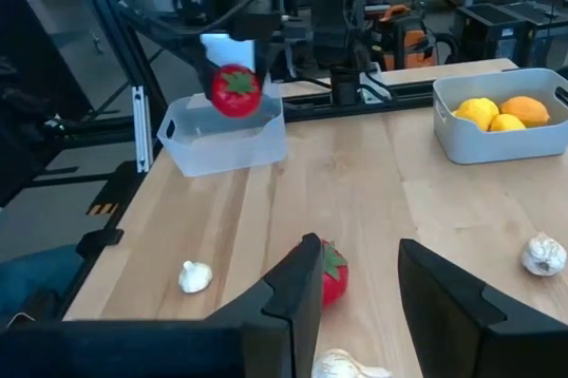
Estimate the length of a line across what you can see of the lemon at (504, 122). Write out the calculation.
Actual size ≈ 4.4 cm
Edges: (490, 123), (521, 121)
Apparent size = √((521 − 490)² + (123 − 121)²) = 31 px
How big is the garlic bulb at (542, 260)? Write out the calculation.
Actual size ≈ 4.1 cm
Edges: (534, 274), (555, 239)
Apparent size = √((555 − 534)² + (274 − 239)²) = 41 px
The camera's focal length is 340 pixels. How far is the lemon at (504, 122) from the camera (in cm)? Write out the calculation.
Distance = focal length × actual size / apparent size = 340 × 4.4 / 31 = 48.3 cm
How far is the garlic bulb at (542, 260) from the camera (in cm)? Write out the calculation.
Distance = focal length × actual size / apparent size = 340 × 4.1 / 41 = 34.0 cm
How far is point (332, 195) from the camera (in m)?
0.496
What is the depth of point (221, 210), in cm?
49.7
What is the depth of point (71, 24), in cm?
368.2
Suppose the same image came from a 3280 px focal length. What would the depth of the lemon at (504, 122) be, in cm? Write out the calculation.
Distance = focal length × actual size / apparent size = 3280 × 4.4 / 31 = 465.5 cm
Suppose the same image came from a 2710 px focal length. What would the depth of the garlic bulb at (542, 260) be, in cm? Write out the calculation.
Distance = focal length × actual size / apparent size = 2710 × 4.1 / 41 = 271.0 cm
